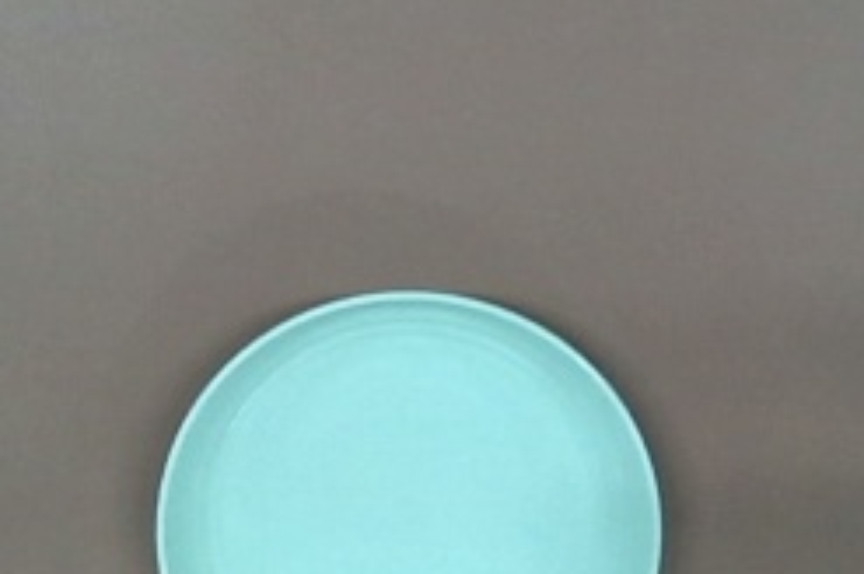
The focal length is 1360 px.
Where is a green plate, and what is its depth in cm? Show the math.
Position in the image: (407, 530)
Edge pixels: (155, 532), (662, 532)
Span in the image = 662 − 155 = 507 px
Physical span ≈ 20.0 cm
Distance = focal length × physical span / span in the image = 1360 × 20.0 / 507 = 53.6 cm
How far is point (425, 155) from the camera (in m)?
0.533
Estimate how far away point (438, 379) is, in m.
0.542
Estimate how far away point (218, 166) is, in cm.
53.4
